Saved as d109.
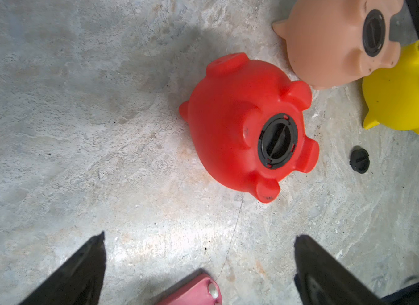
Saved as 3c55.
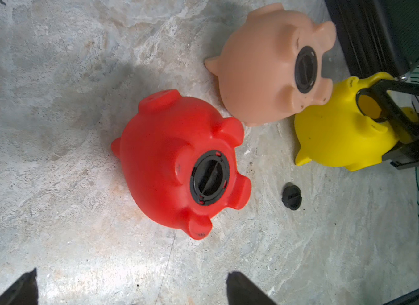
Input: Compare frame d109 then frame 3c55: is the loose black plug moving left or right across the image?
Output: left
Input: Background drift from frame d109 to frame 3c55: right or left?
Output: left
